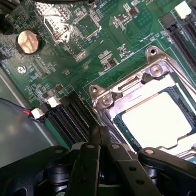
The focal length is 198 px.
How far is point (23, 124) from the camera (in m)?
0.174
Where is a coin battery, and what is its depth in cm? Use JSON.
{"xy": [27, 43], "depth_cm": 16.9}
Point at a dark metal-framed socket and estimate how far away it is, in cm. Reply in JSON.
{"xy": [151, 74], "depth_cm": 14.7}
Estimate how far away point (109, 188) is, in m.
0.078
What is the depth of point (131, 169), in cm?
8.6
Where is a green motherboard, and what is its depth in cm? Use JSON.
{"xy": [74, 20], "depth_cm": 15.8}
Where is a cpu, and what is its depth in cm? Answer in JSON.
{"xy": [158, 121], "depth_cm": 15.3}
